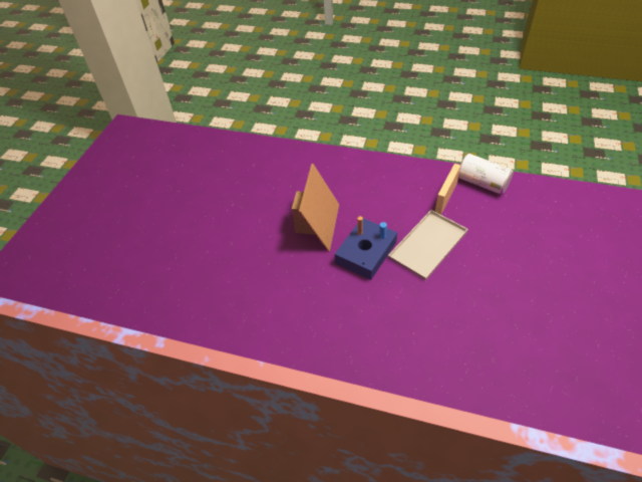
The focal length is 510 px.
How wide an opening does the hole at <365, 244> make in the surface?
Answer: Roughly 0.033 m.
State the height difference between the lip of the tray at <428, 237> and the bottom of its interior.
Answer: Roughly 0.011 m.
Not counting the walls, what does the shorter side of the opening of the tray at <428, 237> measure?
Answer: Roughly 0.099 m.
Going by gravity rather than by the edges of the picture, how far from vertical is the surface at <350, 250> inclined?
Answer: Roughly 90 deg.
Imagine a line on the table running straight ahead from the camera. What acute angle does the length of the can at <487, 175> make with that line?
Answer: Roughly 52 deg.
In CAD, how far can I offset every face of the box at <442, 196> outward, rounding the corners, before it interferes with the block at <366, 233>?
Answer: Roughly 0.135 m.
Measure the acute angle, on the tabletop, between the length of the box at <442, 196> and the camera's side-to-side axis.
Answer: Roughly 62 deg.
